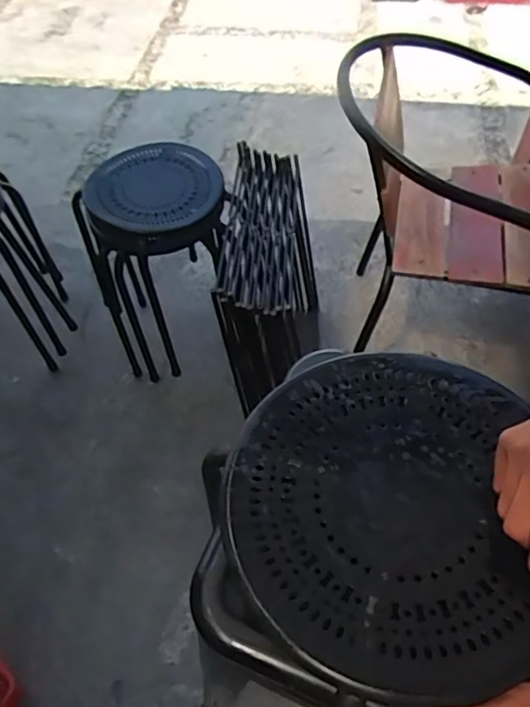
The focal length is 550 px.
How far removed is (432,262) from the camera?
111.7 cm

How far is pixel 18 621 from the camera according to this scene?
1.073 metres

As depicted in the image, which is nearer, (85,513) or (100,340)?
(85,513)

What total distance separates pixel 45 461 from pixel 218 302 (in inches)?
25.93

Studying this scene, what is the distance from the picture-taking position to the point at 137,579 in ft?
3.754

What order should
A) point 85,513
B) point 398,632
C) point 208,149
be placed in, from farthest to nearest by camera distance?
point 208,149
point 85,513
point 398,632

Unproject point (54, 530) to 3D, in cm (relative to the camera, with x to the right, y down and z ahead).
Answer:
(-46.5, 39.3, 120.4)

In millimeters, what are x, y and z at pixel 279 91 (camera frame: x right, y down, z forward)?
(69, -1241, 2643)

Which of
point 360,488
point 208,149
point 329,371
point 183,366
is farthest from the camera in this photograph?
point 208,149

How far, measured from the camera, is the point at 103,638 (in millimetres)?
1057

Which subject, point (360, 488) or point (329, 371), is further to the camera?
point (329, 371)

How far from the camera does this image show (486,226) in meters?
1.138

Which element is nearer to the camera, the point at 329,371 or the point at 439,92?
the point at 329,371

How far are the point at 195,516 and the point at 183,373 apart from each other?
1.242 ft

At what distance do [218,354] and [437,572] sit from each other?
3.721ft

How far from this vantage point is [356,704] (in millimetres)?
356

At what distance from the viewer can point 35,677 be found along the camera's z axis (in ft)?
3.271

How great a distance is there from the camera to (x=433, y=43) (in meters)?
1.125

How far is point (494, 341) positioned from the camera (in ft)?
4.984

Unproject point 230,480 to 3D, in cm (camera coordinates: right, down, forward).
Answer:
(-2.8, 10.5, 44.7)

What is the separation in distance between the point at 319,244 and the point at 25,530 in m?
1.153

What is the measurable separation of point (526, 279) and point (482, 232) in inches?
5.93

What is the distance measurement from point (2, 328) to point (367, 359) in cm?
142.4
